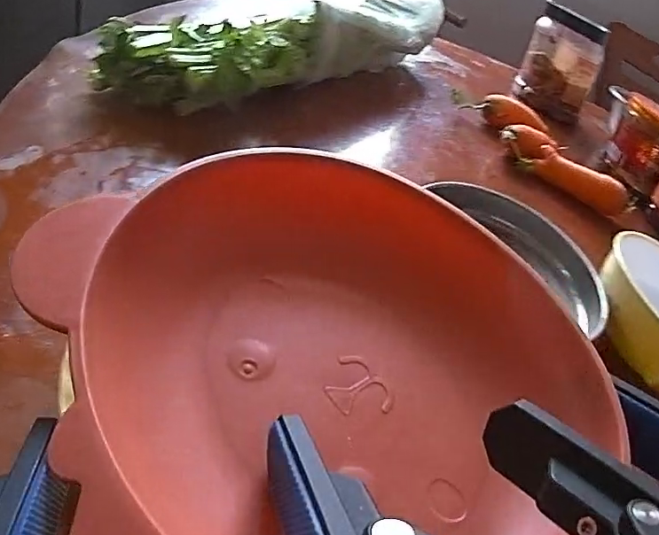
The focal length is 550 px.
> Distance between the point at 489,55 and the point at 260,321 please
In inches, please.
I get 59.1in.
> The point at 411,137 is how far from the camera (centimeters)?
Roughly 44.6cm.
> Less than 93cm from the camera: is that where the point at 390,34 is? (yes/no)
yes
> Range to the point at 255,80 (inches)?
14.8in or so.
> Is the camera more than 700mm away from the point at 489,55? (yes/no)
yes
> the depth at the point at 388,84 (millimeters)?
It's about 536mm away.
